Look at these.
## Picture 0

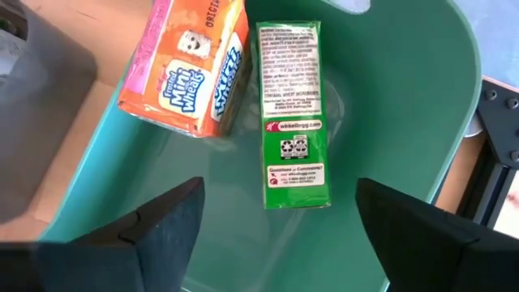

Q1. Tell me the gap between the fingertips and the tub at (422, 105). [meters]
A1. 0.100 m.

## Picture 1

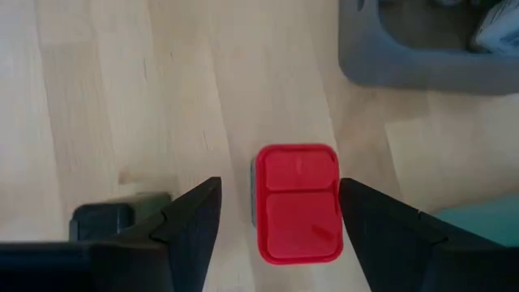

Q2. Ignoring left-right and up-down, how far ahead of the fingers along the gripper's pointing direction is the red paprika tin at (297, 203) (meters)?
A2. 0.027 m.

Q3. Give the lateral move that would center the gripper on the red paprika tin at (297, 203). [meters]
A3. 0.011 m to the right.

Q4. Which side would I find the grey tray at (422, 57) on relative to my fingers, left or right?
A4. Right.

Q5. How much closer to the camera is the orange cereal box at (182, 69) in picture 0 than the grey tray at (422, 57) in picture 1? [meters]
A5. 0.044 m.

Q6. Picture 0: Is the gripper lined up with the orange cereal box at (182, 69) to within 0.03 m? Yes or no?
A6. No.

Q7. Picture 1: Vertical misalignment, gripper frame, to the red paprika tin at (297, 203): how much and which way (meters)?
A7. 0.025 m down.

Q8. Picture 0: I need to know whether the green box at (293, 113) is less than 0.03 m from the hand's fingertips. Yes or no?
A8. No.

